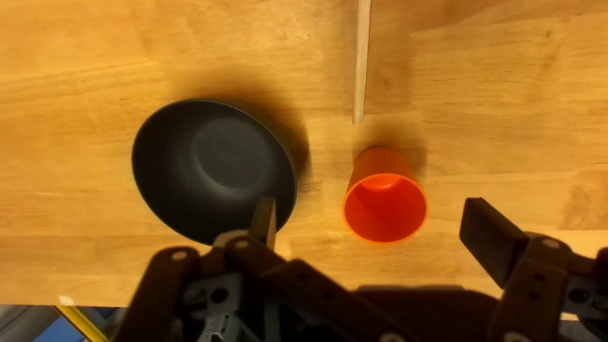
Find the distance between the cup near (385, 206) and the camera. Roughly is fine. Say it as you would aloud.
fifteen inches
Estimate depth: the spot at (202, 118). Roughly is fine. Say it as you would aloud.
fifteen inches
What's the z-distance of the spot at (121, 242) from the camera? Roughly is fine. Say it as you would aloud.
twenty inches
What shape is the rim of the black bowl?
Round
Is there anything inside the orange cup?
No, the orange cup is empty.
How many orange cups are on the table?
Just one
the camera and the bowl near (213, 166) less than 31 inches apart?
yes
